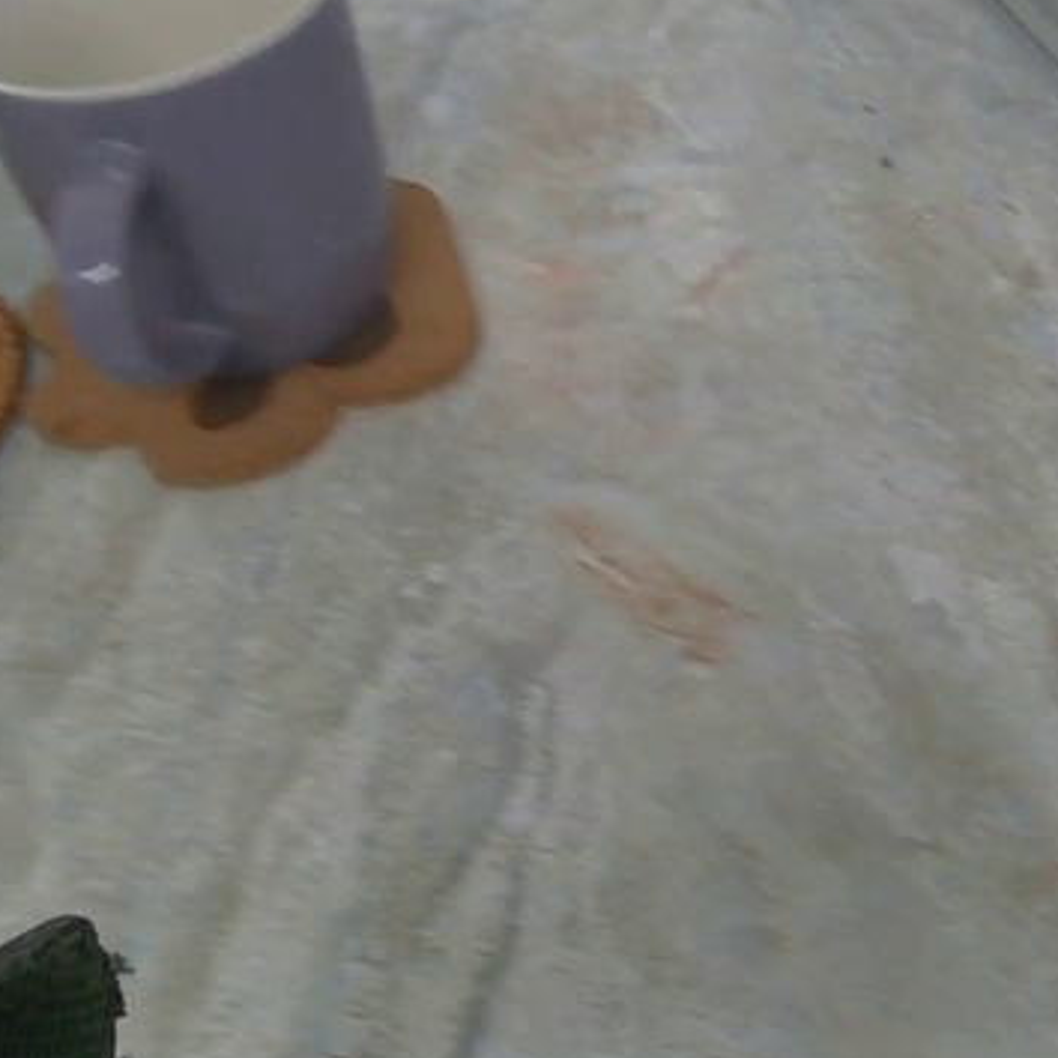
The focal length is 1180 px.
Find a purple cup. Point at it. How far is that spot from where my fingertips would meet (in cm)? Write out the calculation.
Where the fingertips would meet: pixel (685, 979), depth ≈ 9.5 cm
Purple cup: pixel (219, 153), depth ≈ 24.5 cm
Ahead = object depth - fingertip depth = 24.5 - 9.5 = 15.0 cm
Right of the fingertips ≈ -9.5 cm
Down from the fingertips ≈ -11.8 cm
Total distance = √(ahead² + right² + down²) = √(15.0² + (-9.5)² + (-11.8)²) = 21.3 cm
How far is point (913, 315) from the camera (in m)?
0.318
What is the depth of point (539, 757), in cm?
24.3
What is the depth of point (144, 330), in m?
0.240
